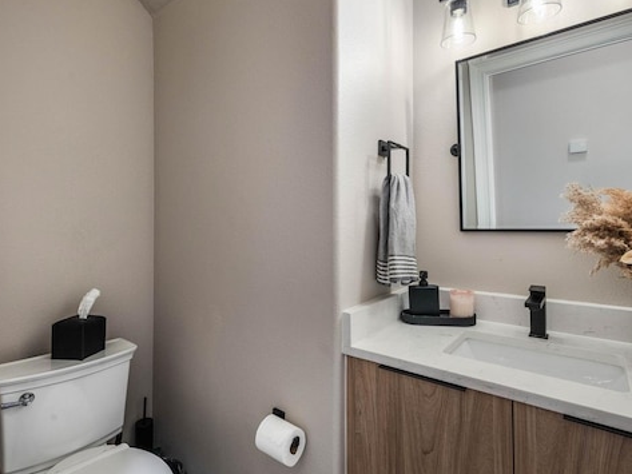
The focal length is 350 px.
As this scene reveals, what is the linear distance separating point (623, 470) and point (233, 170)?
4.34ft

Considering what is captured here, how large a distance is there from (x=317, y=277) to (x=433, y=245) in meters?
0.63

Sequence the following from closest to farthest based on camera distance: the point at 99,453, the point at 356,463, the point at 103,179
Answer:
1. the point at 356,463
2. the point at 99,453
3. the point at 103,179

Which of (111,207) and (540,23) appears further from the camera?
(111,207)

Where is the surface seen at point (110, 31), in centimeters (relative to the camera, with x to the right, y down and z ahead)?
(-94, -94, 153)

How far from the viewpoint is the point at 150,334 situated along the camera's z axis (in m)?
1.72

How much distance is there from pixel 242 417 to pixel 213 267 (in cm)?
58

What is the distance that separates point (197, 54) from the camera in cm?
146

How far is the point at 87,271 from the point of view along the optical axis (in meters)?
1.49

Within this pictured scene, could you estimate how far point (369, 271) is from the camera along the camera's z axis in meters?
1.22

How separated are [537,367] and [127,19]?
2193mm

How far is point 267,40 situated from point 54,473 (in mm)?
1615

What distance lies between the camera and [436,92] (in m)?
1.44

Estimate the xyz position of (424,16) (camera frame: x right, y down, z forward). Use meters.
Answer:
(0.46, -0.95, 1.46)

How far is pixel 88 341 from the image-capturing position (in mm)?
1295

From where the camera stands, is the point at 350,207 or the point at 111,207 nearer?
the point at 350,207

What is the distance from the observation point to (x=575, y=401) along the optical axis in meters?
0.74

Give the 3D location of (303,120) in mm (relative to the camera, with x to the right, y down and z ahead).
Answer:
(-40, -380, 1107)

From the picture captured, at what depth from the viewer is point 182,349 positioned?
1569 millimetres

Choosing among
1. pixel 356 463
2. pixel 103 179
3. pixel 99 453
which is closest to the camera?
pixel 356 463

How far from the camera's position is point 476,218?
4.49 ft

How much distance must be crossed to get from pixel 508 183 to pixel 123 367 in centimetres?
165

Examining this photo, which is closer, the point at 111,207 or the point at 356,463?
the point at 356,463
